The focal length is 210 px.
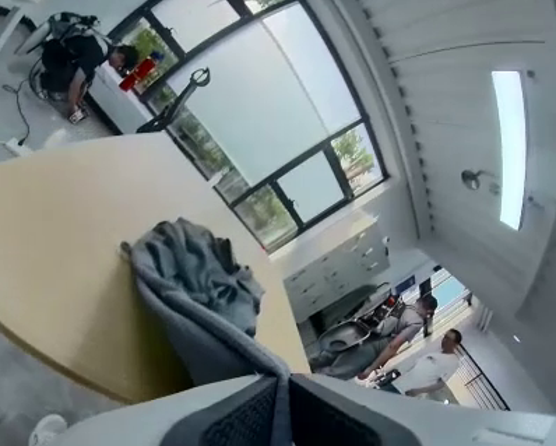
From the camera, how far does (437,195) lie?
2.476 metres

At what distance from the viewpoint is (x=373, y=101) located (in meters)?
2.256

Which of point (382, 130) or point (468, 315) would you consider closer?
point (382, 130)

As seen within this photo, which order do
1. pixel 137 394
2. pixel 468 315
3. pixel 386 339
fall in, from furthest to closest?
pixel 468 315, pixel 386 339, pixel 137 394

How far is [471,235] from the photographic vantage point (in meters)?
2.109

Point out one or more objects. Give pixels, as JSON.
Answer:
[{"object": "garment", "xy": [194, 274]}]

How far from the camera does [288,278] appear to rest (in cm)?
243.8

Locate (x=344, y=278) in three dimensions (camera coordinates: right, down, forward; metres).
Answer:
(0.883, 0.717, 2.624)

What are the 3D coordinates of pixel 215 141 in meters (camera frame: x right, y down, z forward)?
(-0.723, -0.976, 2.457)

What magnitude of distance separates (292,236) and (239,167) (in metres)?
1.209

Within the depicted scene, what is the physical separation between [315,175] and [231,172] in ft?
3.517

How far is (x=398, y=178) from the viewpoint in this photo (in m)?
2.702

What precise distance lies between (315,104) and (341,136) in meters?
0.517

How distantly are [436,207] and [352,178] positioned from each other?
128.2 centimetres

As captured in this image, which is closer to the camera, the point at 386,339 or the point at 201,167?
the point at 386,339

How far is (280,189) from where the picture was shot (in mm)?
2789

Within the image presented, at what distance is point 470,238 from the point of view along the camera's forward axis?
7.049ft

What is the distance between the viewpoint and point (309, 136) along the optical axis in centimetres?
260.5
